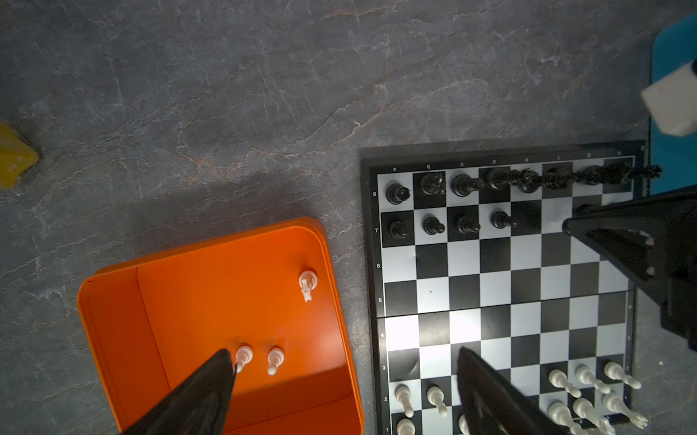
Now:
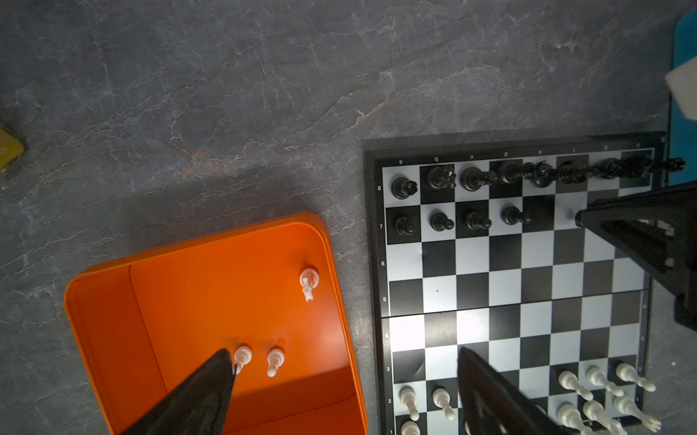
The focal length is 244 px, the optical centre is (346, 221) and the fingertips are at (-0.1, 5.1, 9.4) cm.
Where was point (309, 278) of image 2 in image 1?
[307, 280]
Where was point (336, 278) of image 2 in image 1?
[333, 280]
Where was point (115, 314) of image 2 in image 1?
[123, 314]
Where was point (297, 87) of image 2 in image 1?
[296, 99]
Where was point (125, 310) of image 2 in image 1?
[132, 310]
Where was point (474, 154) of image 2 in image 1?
[464, 162]
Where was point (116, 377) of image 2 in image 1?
[124, 375]
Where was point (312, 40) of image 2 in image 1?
[311, 56]
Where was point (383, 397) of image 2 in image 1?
[379, 395]
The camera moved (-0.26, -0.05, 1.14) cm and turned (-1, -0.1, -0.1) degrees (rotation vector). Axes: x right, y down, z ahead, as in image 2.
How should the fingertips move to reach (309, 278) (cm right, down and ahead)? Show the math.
Match in image 1: (307, 280)
Lens distortion: small
Without the rotation = (307, 280) rotated by (1, 0.1, 0.1) degrees = (307, 275)
Shift in y = 275 - 278 = -3 px, too small to triangulate
Depth by eye ≈ 21.4 cm
Right of the camera ≈ -3.2 cm
Down from the camera ≈ 4.7 cm
From the fingertips = (right, down, depth) - fingertips = (-3.2, 4.7, 21.4) - (-0.1, 5.1, 9.4) = (-3.1, -0.4, 12.0) cm
Between the fingers? no
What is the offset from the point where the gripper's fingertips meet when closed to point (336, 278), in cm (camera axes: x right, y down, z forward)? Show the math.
Match in image 1: (333, 280)
Lens distortion: small
Without the rotation = (333, 280) rotated by (1, 0.1, 0.1) degrees = (333, 275)
Shift in x = 333 - 336 = -3 px, too small to triangulate
Depth by eye ≈ 18.0 cm
Right of the camera ≈ -0.7 cm
Down from the camera ≈ 3.9 cm
From the fingertips = (right, down, depth) - fingertips = (-0.7, 3.9, 18.0) - (-0.1, 5.1, 9.4) = (-0.6, -1.2, 8.6) cm
Between the fingers? no
